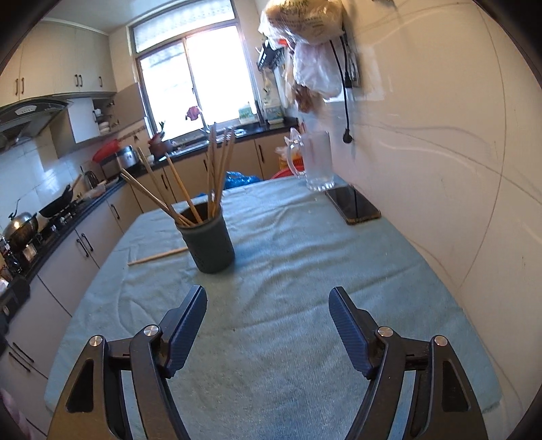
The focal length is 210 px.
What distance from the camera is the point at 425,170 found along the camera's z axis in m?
0.35

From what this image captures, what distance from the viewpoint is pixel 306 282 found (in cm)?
29.3

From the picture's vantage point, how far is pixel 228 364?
0.21 metres

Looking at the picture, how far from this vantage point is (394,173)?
479mm

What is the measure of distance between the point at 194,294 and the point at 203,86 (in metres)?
2.23

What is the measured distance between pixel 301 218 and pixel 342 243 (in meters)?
0.12

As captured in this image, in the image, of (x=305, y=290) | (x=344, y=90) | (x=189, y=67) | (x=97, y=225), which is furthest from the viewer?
(x=189, y=67)

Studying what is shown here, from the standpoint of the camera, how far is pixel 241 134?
4.879 feet

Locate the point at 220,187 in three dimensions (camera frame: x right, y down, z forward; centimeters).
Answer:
(-7.2, -7.2, 30.8)

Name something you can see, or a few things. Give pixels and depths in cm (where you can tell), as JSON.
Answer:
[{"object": "dark grey cup", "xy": [208, 239], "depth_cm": 31.0}, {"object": "glass mug", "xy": [315, 161]}, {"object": "pale teal cloth", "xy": [288, 288], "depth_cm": 29.1}, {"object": "dark phone", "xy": [354, 205], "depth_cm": 42.6}]

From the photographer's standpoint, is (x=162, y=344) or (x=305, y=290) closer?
(x=162, y=344)

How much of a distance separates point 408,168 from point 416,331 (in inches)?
15.84

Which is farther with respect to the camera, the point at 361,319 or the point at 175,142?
the point at 175,142

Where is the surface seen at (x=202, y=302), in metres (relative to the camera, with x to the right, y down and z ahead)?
(-0.036, 0.038, 0.108)

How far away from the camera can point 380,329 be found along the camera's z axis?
0.07m

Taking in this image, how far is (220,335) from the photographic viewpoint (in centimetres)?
24.2

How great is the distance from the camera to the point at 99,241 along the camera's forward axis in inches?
39.34

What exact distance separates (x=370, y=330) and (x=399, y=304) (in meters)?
0.20
